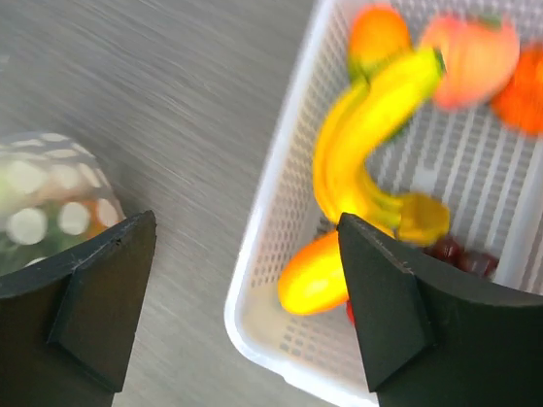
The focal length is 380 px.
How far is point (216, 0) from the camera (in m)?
0.44
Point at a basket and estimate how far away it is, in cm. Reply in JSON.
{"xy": [495, 176], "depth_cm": 36.0}
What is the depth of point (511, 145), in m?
0.36
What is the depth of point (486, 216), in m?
0.36
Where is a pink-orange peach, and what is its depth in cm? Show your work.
Position in the image: (480, 48)
Edges: (464, 19), (483, 100)
Apparent size = √((483 - 464)² + (100 - 19)²) = 83 px
Real size ≈ 6.5 cm
Depth = focal length · real size / apparent size = 380 · 6.5 / 83 = 29.8 cm
